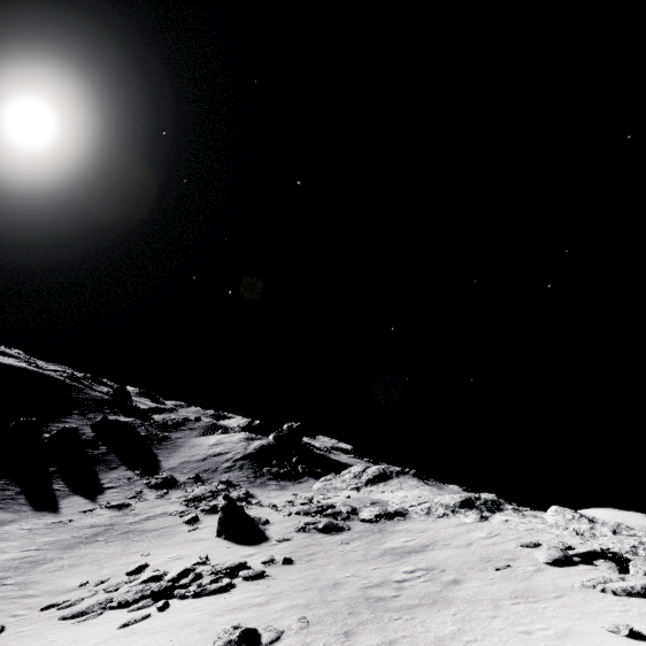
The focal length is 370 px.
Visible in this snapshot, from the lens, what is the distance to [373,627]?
9.73 metres

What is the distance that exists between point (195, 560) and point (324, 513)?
873 centimetres

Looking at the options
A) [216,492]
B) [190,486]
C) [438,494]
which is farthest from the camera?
[190,486]

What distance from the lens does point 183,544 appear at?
20827mm

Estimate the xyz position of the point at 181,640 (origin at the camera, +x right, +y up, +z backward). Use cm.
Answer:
(-398, -905, -975)

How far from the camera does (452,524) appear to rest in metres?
21.2

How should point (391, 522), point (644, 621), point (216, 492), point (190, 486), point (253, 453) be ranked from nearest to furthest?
1. point (644, 621)
2. point (391, 522)
3. point (216, 492)
4. point (190, 486)
5. point (253, 453)

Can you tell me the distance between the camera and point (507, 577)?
43.0 ft

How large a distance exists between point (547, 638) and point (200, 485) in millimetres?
30601

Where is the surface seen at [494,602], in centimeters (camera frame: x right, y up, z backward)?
(520, -873, -1107)

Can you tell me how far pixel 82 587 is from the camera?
636 inches

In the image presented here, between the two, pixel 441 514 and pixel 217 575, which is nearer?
pixel 217 575

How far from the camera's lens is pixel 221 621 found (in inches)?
423

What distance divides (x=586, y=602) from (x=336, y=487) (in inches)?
941

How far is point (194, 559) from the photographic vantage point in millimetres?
18252

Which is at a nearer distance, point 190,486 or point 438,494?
point 438,494

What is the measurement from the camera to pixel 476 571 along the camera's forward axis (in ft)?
45.6

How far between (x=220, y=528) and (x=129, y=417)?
41547 millimetres

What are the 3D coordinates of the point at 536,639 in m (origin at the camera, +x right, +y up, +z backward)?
(5.17, -7.88, -8.86)

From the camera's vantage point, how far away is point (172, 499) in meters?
29.9

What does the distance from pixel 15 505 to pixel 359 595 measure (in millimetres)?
29506

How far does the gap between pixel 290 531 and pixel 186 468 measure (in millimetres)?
20342

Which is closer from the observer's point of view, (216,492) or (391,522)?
(391,522)
